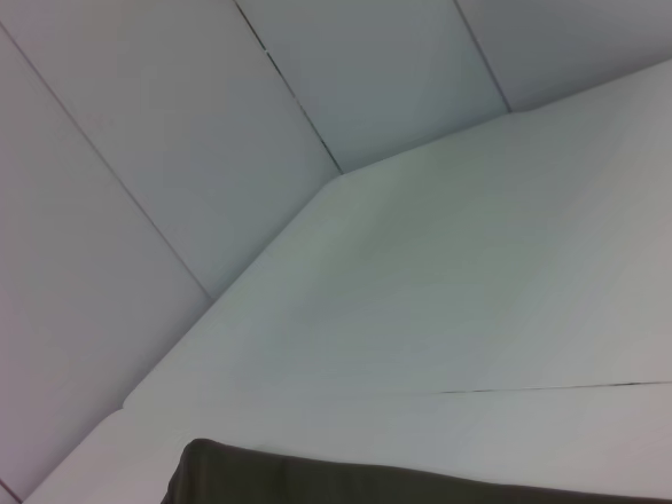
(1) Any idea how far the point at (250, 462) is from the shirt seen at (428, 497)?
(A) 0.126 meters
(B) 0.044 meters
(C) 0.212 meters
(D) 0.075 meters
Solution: C
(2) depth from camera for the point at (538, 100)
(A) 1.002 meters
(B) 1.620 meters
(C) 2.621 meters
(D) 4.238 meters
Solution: A
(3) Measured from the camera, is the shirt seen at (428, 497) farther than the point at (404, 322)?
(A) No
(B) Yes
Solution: A
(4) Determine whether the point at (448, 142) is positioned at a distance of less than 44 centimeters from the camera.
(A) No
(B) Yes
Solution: A
